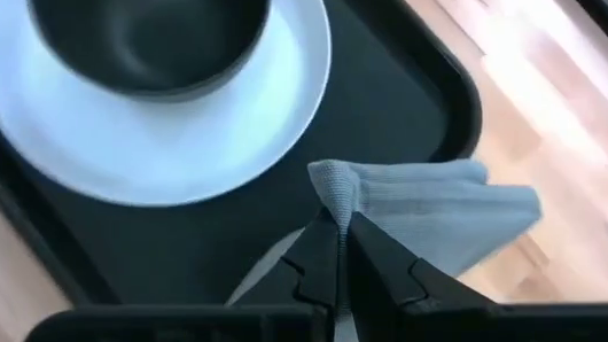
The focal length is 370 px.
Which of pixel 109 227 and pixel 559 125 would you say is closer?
pixel 109 227

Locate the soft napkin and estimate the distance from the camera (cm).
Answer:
[429,211], 14.0 cm

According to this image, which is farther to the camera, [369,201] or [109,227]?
[109,227]

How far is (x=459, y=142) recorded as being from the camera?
317 mm

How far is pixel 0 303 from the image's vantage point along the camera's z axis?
27.0cm

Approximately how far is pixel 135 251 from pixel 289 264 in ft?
0.819

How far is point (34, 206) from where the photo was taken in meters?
0.276

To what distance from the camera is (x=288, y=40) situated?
31.2 cm

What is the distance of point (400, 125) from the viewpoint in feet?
1.071

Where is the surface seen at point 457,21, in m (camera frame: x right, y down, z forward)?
(0.148, -0.145, 0.355)

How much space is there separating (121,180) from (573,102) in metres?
0.414

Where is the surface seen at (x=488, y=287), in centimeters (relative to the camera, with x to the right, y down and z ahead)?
(15.6, 9.9, 31.2)

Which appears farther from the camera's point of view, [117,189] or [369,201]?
[117,189]

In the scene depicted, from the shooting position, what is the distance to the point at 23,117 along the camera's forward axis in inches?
10.97

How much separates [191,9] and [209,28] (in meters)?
0.020

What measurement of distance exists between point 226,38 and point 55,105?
0.143 meters

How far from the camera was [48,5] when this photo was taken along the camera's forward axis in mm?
237

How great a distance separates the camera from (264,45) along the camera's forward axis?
0.317 metres
